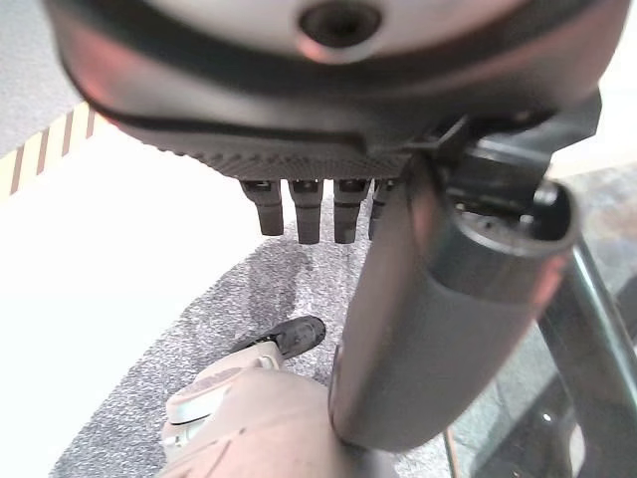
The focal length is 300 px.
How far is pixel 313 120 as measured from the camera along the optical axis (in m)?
0.056

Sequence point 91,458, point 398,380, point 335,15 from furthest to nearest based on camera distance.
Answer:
1. point 91,458
2. point 398,380
3. point 335,15

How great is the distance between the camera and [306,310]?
571 mm

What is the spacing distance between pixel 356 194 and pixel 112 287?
555mm

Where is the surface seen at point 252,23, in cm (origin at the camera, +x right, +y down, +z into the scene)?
(-1.1, -3.3, 4.3)

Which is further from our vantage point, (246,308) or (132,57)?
(246,308)

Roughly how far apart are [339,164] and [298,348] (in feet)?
1.611

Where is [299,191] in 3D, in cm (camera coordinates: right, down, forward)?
(-1.5, -2.7, 13.9)

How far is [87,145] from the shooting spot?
22.37 inches

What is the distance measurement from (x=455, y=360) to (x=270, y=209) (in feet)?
0.426

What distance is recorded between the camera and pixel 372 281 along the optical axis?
0.217 feet

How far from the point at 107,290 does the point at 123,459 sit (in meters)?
0.274

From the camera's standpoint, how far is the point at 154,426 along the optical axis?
1.628 feet

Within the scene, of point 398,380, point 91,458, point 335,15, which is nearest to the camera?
point 335,15

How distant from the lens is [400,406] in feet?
0.229

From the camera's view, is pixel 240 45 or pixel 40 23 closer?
pixel 240 45

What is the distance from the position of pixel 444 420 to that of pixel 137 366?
0.586m

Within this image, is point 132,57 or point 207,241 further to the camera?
point 207,241

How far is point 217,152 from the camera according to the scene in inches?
2.84

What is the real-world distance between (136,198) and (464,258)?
0.650 m

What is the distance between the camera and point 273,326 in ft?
1.822

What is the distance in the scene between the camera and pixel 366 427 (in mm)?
79

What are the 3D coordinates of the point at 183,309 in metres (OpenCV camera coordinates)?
(-0.264, 0.104, 0.537)
